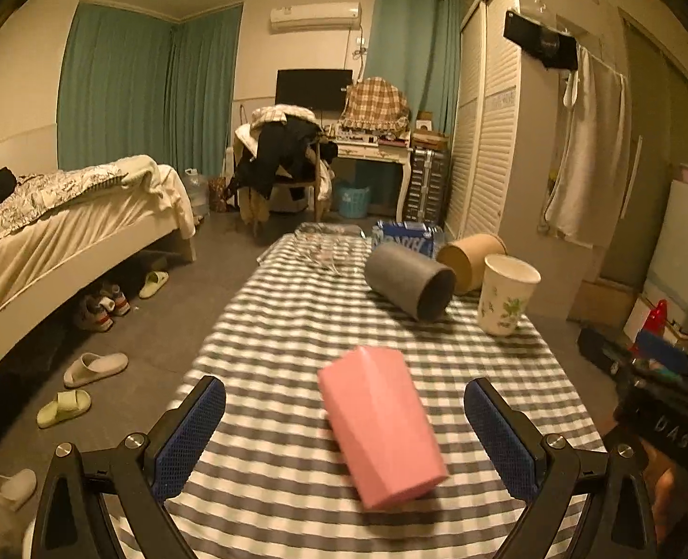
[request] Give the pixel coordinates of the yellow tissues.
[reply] I can't spot any yellow tissues.
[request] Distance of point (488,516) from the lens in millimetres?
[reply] 128 mm.
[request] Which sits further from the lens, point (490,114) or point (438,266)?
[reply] Point (490,114).
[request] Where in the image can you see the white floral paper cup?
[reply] (506,294)
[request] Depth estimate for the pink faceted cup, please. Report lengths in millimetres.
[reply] 147 mm.
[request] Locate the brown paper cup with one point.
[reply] (473,259)
